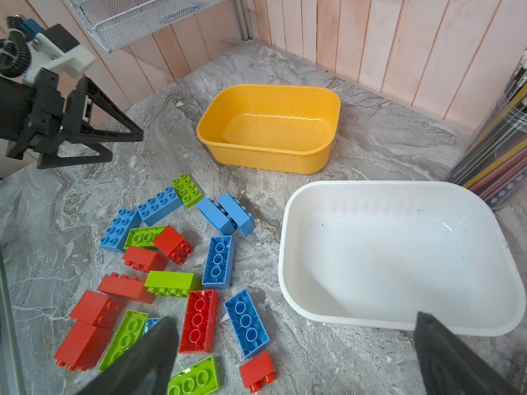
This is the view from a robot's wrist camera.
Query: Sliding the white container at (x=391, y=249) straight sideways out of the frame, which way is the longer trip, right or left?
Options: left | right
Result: left
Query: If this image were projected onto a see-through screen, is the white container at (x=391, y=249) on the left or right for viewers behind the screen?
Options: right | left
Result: left
